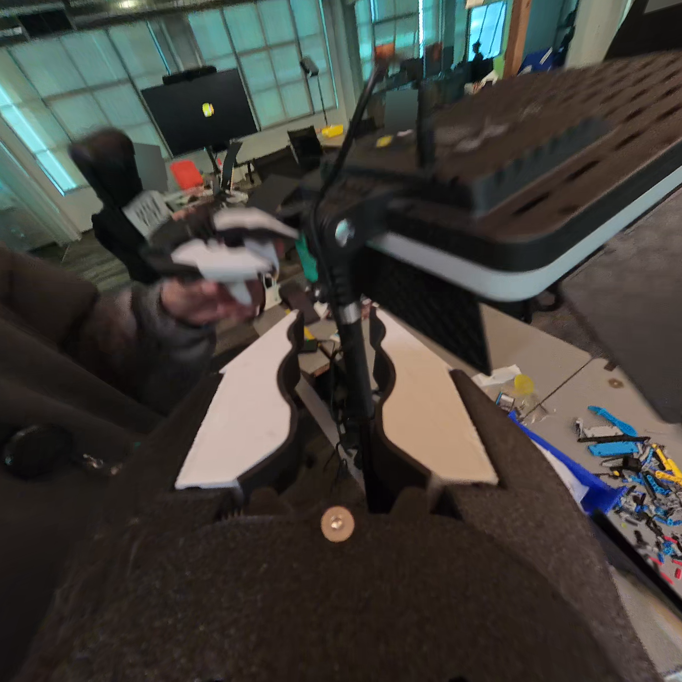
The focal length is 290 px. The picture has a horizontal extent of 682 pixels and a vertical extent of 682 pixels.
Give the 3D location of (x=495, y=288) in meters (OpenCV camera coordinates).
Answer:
(0.074, -0.025, 0.137)

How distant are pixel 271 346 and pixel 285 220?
18.5 cm

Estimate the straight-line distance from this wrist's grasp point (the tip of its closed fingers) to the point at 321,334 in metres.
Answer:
1.001

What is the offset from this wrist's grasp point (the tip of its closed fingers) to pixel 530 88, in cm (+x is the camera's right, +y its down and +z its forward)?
(13.8, -16.8, 5.6)

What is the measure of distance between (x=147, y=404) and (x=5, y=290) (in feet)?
0.606

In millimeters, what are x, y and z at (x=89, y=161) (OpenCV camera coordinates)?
(-187, -133, 212)

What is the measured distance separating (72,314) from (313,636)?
45.4 cm

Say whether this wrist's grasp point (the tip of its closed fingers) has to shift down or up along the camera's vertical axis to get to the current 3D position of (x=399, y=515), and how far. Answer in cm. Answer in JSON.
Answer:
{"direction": "down", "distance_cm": 4.8}

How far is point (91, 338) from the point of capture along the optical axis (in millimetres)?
353

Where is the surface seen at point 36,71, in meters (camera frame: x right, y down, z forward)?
(-5.207, -4.601, 4.886)

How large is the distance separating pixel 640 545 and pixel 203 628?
81.8 cm

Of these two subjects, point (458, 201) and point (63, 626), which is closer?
point (63, 626)

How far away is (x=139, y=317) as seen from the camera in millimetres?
342

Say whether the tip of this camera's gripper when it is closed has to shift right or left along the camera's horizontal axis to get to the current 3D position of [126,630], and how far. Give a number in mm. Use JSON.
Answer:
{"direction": "left", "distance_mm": 29}

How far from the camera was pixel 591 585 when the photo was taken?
1.86 inches

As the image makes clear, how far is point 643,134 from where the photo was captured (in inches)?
5.54

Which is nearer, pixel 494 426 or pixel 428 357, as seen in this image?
pixel 494 426

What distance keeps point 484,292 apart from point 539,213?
0.039 metres

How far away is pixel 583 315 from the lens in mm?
146

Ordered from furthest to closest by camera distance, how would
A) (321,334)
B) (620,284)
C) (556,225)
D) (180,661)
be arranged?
(321,334) → (620,284) → (556,225) → (180,661)

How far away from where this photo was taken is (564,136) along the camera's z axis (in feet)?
0.455

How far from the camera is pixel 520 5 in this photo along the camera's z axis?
12.858ft

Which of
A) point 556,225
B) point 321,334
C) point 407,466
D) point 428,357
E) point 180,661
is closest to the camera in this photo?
point 180,661

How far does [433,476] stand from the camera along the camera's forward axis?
0.207 feet

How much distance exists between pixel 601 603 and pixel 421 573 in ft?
0.095

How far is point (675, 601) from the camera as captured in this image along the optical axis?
1.490ft

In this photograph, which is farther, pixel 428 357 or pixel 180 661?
pixel 428 357
